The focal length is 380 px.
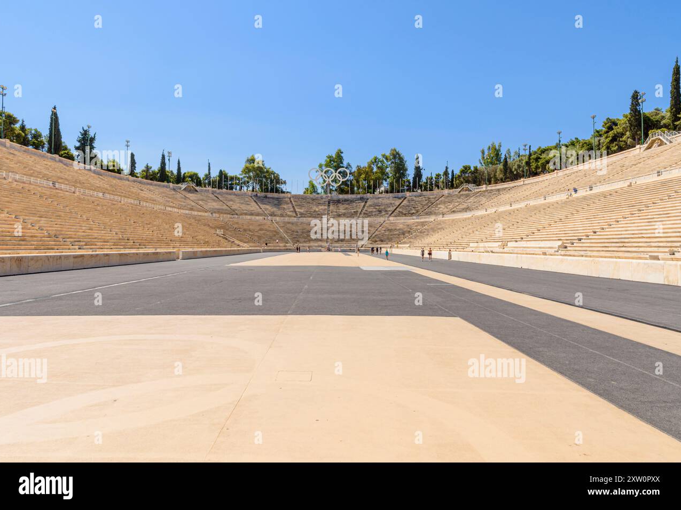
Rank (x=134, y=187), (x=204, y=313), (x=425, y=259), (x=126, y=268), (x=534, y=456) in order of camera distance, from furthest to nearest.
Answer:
(x=134, y=187), (x=425, y=259), (x=126, y=268), (x=204, y=313), (x=534, y=456)

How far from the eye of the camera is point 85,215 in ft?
111

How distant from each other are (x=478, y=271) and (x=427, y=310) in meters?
15.0

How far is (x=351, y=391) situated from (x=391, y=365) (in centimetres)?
109

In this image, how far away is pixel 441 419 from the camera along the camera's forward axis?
3.32 m

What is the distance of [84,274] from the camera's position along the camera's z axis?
19.1 m

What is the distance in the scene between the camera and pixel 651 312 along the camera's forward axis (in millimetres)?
9026

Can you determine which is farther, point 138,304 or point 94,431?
point 138,304

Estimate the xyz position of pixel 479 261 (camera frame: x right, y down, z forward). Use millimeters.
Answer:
(12339, 599, 33544)

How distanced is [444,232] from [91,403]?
62021mm

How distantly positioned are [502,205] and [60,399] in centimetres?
6264

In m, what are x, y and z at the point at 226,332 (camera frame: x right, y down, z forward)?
(-1.98, 1.35, 6.58)

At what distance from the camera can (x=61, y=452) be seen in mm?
2739

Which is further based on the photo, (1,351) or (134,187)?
(134,187)

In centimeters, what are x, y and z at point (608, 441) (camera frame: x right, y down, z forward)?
(209, 146, 296)

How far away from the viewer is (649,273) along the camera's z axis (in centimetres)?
1659

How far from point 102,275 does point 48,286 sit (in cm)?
554

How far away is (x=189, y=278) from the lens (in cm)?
1701

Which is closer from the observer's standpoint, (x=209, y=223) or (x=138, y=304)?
(x=138, y=304)

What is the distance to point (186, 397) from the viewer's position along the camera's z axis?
147 inches

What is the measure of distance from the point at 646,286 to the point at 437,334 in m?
13.5

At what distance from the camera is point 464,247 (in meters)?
46.4

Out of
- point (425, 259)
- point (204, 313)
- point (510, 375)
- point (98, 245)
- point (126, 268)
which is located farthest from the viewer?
point (425, 259)
